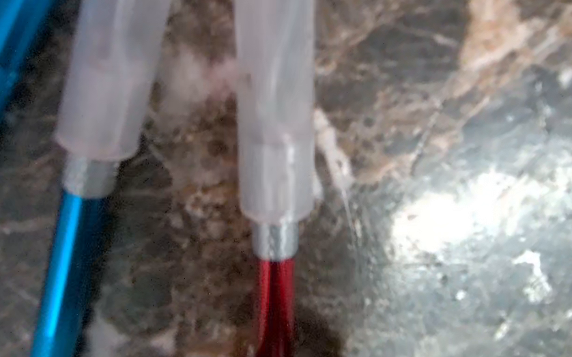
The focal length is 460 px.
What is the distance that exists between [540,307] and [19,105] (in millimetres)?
106

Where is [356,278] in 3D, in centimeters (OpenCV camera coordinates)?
(1.4, 1.8, 9.3)

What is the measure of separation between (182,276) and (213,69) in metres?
0.038

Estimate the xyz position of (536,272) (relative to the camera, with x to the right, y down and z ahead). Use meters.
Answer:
(0.050, 0.017, 0.095)

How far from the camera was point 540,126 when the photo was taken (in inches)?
3.28

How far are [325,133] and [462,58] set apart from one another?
0.087 feet

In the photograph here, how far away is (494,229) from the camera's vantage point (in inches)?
3.56

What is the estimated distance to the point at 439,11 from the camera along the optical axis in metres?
0.075

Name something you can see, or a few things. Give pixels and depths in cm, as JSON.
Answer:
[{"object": "capped red knife", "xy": [273, 297], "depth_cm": 9.0}]

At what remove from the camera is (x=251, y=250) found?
0.294 ft

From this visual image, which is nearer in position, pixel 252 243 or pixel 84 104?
pixel 84 104

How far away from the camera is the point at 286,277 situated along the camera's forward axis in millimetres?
89

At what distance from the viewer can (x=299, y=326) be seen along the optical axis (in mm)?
97

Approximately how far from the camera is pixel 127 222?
86 mm

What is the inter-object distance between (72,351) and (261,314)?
0.036 meters

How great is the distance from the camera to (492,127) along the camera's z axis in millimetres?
83
